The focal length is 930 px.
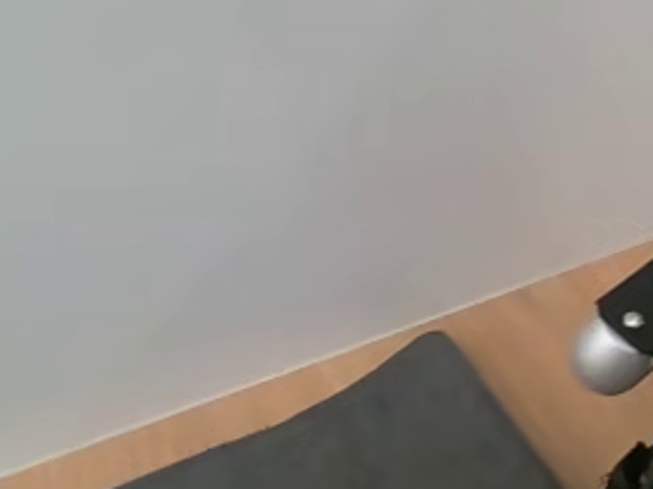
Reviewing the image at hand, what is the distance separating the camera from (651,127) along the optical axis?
0.55 metres

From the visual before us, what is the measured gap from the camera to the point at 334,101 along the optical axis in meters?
0.47

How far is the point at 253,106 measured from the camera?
1.483 ft

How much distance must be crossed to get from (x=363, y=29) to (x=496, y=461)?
23.3 cm

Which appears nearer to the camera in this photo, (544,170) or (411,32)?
(411,32)

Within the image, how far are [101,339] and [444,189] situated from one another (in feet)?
0.67

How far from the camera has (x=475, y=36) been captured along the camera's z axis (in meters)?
0.47

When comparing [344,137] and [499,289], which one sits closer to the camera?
[344,137]

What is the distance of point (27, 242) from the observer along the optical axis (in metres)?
0.46

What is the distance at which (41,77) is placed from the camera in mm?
409

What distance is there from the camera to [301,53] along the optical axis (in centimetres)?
44.4

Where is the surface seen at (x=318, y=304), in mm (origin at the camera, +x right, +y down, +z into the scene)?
(-4, 35, 544)

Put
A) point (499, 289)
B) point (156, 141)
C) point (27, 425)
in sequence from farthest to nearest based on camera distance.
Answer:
point (499, 289) > point (27, 425) > point (156, 141)

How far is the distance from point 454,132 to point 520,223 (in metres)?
0.09

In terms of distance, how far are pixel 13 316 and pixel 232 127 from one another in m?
0.14

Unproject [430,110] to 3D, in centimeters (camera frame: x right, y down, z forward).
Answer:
(5.5, -6.9, 48.9)

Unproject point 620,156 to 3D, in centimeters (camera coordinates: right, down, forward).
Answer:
(18.1, -5.4, 55.7)

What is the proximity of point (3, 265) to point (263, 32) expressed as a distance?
0.16m

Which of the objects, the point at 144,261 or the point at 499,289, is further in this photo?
the point at 499,289

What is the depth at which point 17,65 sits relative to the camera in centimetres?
40.4

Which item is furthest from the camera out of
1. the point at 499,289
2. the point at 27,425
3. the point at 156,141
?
the point at 499,289

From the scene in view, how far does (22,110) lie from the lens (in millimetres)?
416

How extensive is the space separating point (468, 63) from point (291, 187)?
0.11 m
